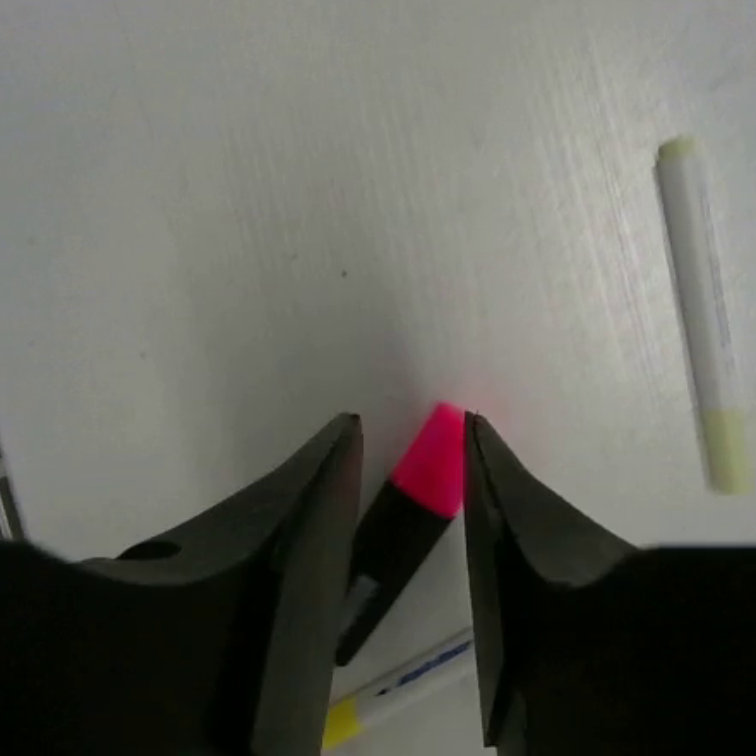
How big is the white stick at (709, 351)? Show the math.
Actual span ≈ 12.4 cm
Edges: (675, 140), (732, 492)
Apparent span = √((732 - 675)² + (492 - 140)²) = 357 px
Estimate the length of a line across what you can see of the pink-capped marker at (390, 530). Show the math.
Actual span ≈ 2.6 cm
Edges: (367, 515), (427, 555)
Apparent span = √((427 - 367)² + (555 - 515)²) = 72 px
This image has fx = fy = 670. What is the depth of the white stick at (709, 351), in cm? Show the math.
Distance = focal length · actual span / apparent span = 670 · 12.4 / 357 = 23.3 cm
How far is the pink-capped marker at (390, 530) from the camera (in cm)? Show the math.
Distance = focal length · actual span / apparent span = 670 · 2.6 / 72 = 24.2 cm
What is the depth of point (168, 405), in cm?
25.4
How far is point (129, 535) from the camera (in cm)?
26.0
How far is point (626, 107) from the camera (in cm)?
23.0
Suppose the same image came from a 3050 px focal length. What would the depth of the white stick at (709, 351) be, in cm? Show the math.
Distance = focal length · actual span / apparent span = 3050 · 12.4 / 357 = 105.9 cm
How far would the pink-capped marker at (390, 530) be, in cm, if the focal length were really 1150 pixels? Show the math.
Distance = focal length · actual span / apparent span = 1150 · 2.6 / 72 = 41.5 cm
